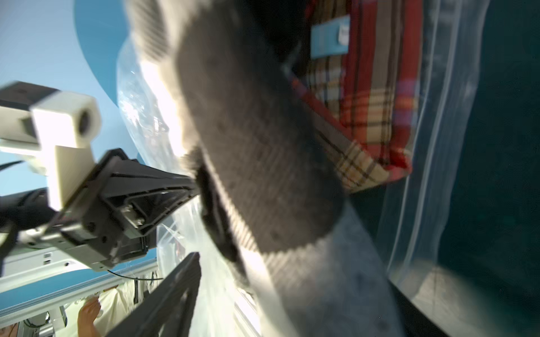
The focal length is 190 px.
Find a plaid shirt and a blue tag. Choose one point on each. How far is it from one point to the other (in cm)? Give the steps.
Plaid shirt: pixel (359, 95), depth ≈ 10.6 cm
Blue tag: pixel (329, 33), depth ≈ 11.9 cm
Offset in the image plane ≈ 4.3 cm
Depth offset = 11.9 - 10.6 = 1.3 cm
Straight-line distance = sqrt(offset in the image plane^2 + depth offset^2) = sqrt(4.3^2 + 1.3^2) = 4.5 cm
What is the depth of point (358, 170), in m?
0.099
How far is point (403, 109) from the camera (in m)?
0.094
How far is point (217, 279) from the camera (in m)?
0.296
